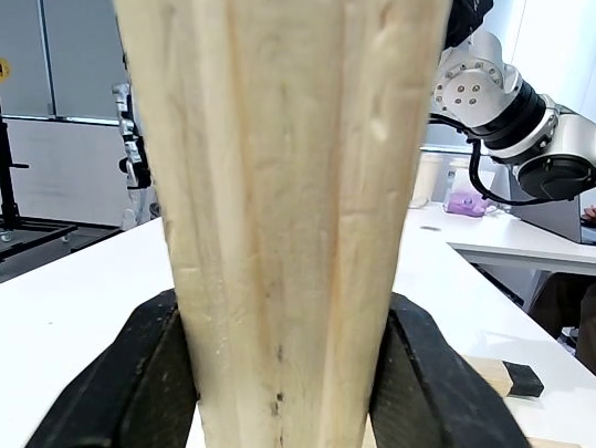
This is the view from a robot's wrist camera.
The point at (285,258) is at a depth of 5.8 cm.
The 3D distance between the point at (343,330) and the point at (595,405) comes to 40.9 cm.
In camera coordinates, the point at (595,405) has a depth of 31.4 cm.
The image puts the point at (343,330) at a depth of 6.2 cm.
From the lens, the point at (493,344) is about 40.7 cm away.
Given the point at (307,315) and the point at (579,165), the farther one from the lens is the point at (579,165).
The z-distance from the camera to the point at (490,99) is 32.4 cm.
